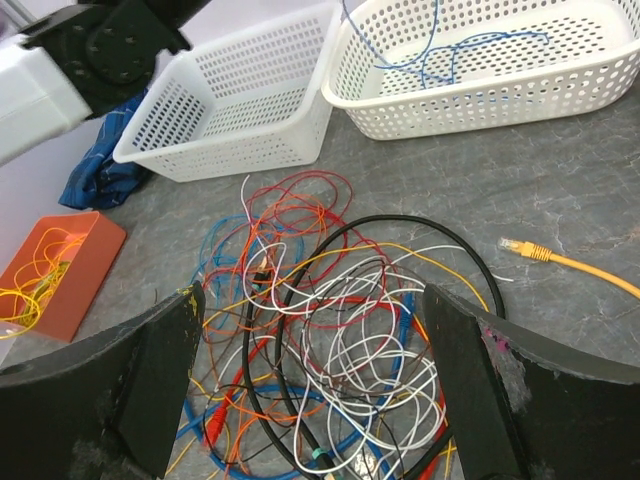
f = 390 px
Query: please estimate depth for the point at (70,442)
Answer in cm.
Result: Roughly 6.9cm.
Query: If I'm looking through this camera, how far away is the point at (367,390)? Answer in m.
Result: It's roughly 0.344m from the lens.
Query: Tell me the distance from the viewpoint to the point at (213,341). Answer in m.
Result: It's 0.457m away.
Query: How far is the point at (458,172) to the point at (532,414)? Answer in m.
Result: Looks like 0.398m.
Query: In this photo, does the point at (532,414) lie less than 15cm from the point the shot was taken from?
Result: Yes.
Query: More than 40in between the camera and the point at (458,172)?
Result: No.
